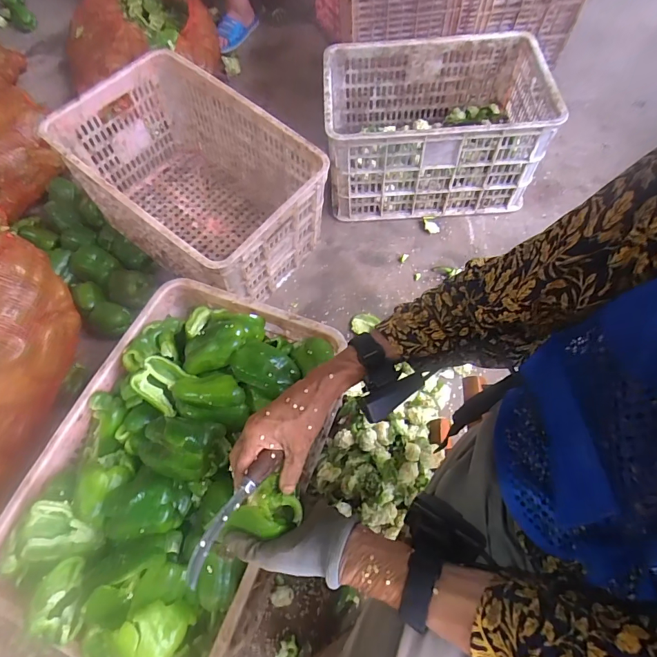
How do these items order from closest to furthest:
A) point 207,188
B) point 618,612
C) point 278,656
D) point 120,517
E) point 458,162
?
point 618,612, point 120,517, point 278,656, point 458,162, point 207,188

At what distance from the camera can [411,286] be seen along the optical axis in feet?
3.62

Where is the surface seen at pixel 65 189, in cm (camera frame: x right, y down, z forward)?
(-87.9, -46.6, 134.9)

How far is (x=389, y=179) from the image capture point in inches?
43.44

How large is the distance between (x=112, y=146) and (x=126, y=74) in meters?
0.19

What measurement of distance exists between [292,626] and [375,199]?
103.8 centimetres

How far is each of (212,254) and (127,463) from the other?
2.243 feet

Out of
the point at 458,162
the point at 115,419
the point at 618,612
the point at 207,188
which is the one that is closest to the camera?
the point at 618,612

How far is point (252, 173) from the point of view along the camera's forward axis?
1159 mm

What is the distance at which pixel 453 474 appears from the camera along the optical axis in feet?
1.42

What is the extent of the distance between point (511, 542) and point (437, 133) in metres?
0.87

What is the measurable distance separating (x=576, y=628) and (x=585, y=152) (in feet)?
4.93

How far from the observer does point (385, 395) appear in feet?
1.35

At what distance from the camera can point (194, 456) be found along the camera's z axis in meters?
0.52

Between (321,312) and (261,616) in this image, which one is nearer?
(261,616)

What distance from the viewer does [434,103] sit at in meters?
1.26

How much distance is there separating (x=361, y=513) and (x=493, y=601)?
45.9 centimetres

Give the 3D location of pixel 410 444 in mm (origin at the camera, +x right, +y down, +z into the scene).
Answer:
(166, 232, 802)

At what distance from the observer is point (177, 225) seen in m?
1.17

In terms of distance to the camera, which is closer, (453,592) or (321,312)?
(453,592)

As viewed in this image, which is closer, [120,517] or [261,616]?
[120,517]

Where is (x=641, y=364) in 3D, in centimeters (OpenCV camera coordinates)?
(23.0, 2.6, 29.1)

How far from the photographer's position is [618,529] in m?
0.27
